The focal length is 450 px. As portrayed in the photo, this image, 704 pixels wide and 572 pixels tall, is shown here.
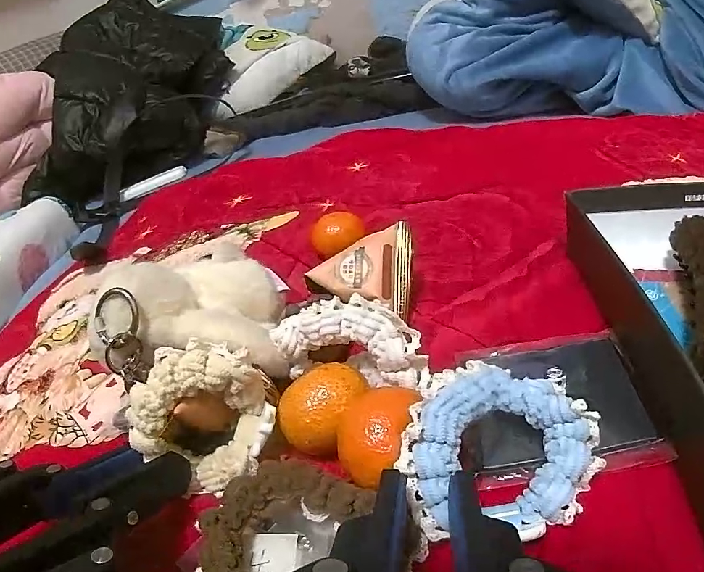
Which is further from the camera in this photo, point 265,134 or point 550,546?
point 265,134

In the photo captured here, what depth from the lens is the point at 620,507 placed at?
4.36 inches

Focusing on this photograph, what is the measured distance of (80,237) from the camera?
0.648m

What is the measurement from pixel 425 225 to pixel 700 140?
1.166 ft

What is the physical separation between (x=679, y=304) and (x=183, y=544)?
0.244m

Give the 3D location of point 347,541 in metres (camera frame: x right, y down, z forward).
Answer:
(-0.003, 0.056, 0.088)

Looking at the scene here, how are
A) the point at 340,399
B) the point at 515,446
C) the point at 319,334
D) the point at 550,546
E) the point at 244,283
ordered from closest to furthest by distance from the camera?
the point at 550,546 → the point at 515,446 → the point at 340,399 → the point at 319,334 → the point at 244,283

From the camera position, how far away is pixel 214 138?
0.851 meters

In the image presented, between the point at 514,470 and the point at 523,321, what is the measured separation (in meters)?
0.092

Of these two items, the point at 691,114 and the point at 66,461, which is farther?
the point at 691,114

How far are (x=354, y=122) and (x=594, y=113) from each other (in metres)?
0.417

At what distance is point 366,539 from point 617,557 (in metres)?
0.081

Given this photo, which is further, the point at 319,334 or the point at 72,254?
the point at 72,254

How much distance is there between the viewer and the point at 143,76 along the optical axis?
0.811m

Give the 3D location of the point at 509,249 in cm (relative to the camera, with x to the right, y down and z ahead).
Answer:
(9.8, -2.5, 26.9)

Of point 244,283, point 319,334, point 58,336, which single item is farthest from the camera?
point 58,336

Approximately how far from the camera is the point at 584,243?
20.7 centimetres

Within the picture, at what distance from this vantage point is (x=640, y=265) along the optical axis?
203 millimetres

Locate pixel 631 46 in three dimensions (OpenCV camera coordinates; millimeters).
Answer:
(402, -402, 524)

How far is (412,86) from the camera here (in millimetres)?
784

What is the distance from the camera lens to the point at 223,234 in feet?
1.347

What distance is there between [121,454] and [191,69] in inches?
39.95

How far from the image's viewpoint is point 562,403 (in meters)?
0.131
